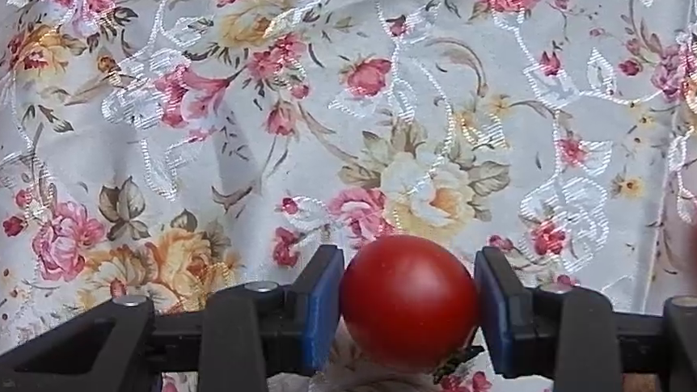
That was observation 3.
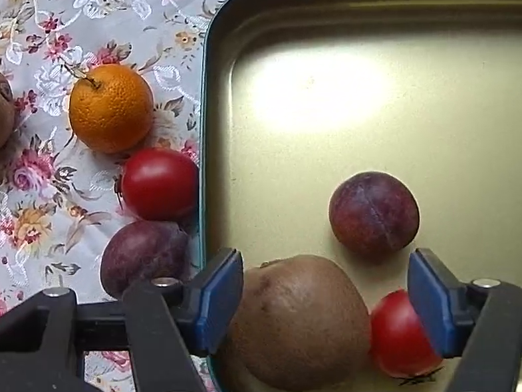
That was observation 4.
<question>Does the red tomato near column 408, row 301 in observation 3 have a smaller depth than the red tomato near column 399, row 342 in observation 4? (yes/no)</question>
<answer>yes</answer>
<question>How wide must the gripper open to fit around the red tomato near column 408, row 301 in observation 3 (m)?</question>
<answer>0.031</answer>
